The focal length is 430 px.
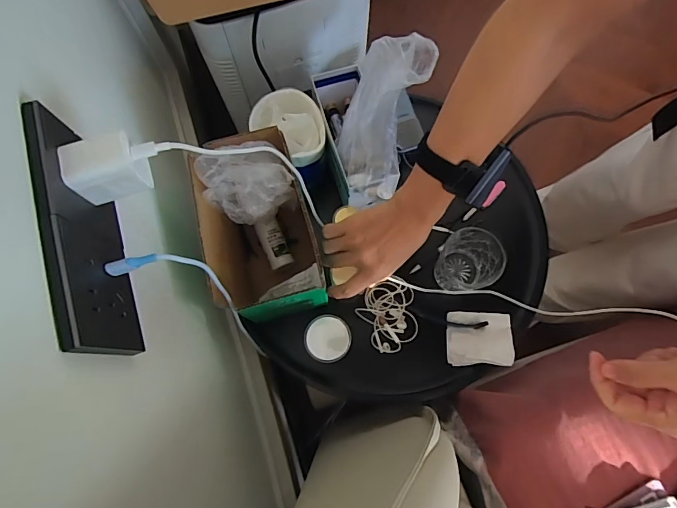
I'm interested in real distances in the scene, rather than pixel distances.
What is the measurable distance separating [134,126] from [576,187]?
89.0cm

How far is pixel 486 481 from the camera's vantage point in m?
0.464

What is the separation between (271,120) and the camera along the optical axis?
617mm

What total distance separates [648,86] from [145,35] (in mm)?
1284

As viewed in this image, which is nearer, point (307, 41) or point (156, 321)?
point (156, 321)

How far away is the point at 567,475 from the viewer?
44.1cm

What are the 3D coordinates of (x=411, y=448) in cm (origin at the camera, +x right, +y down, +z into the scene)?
(7.9, 21.1, 46.2)

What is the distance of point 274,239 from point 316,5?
35.5cm

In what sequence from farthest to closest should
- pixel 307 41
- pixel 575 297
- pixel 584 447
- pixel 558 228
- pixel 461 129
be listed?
pixel 558 228
pixel 575 297
pixel 307 41
pixel 584 447
pixel 461 129

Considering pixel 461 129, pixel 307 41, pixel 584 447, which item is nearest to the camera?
pixel 461 129

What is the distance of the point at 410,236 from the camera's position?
473 mm

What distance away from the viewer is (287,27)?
651mm

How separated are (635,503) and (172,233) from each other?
0.619 m

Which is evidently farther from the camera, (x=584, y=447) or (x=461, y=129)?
(x=584, y=447)

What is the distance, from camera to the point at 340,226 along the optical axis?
0.497 meters

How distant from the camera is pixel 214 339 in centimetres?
57.3

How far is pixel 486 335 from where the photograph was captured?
619 mm

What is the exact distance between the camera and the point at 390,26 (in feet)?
4.446

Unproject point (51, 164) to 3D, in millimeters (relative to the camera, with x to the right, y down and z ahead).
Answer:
(-197, -61, 291)

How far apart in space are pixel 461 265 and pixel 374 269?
22.1 cm

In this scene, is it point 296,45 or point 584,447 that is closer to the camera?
point 584,447

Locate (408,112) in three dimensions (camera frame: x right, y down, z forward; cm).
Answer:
(11.4, -22.9, 68.6)

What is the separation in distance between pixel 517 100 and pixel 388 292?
33.3cm
